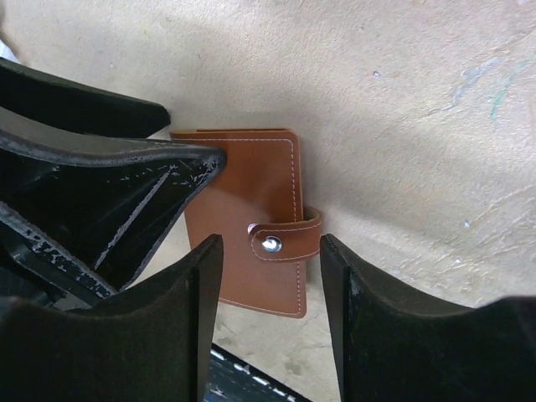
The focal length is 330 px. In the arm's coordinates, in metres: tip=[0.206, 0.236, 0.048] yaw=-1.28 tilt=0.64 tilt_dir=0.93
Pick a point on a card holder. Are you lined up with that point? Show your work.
Card holder: pixel (252, 204)
Where the gripper would land, going straight down: (279, 231)
Offset right in the image ≈ -0.020 m
Offset up in the image ≈ 0.006 m
Image right, in the arm's axes = (cos(yaw), sin(yaw)) = (cos(-1.28), sin(-1.28)) = (0.287, -0.958)
Image up, in the arm's axes = (-sin(yaw), cos(yaw)) = (0.958, 0.287)
Move = offset right * image right + offset up * image up = -0.020 * (0.287, -0.958) + 0.006 * (0.958, 0.287) = (0.000, 0.021) m
Target = tip + move = (0.206, 0.236) + (0.000, 0.021) = (0.206, 0.257) m
Length of the move = sqrt(0.000^2 + 0.021^2) = 0.021 m
Lined up (within 0.02 m)? 0.021 >= 0.02, so no
